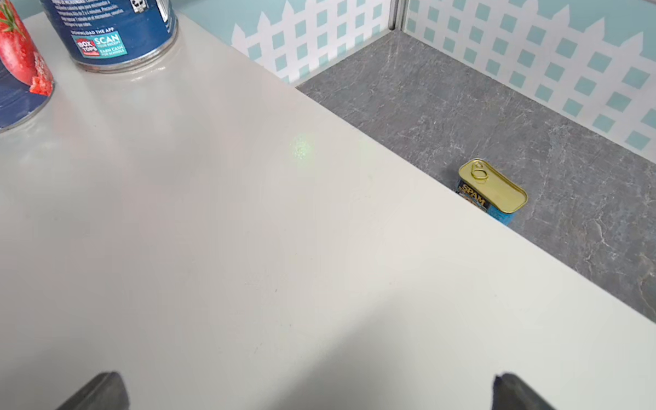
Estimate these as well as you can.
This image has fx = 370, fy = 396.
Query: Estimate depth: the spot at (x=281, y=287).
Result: 16.2 cm
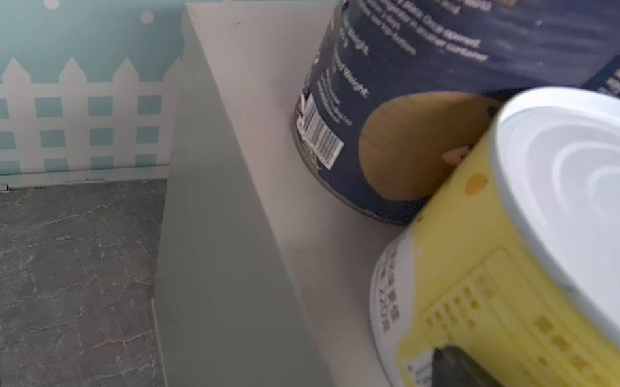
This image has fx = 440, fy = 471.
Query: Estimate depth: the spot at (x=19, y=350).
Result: 39.8 cm
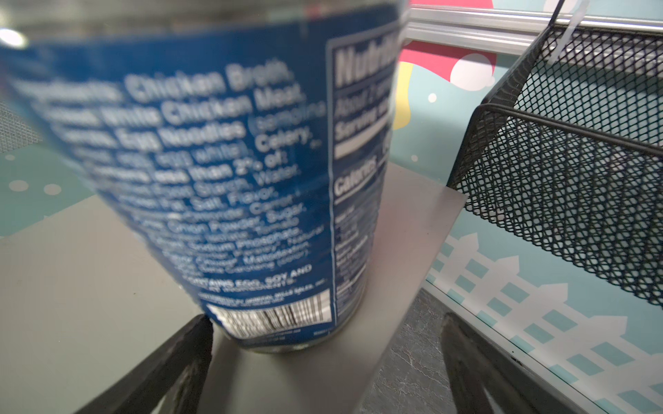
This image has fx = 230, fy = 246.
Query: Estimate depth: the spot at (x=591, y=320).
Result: 32.1 cm
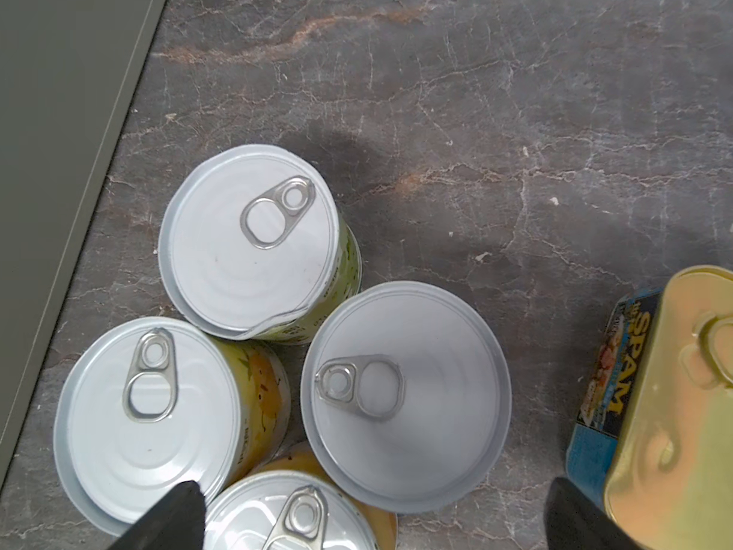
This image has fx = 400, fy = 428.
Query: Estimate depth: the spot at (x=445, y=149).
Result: 22.4 cm
